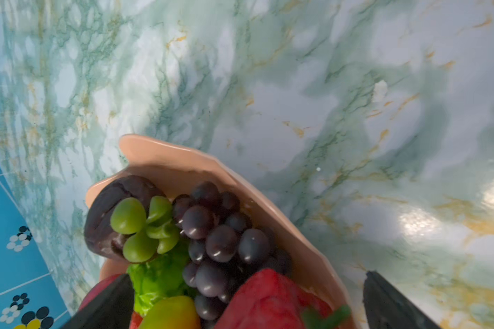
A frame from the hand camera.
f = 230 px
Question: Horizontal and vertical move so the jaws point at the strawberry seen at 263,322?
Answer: right: 0.7 cm, down: 1.3 cm

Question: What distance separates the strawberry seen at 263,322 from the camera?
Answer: 9.5 cm

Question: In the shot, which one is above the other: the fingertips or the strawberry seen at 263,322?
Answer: the fingertips

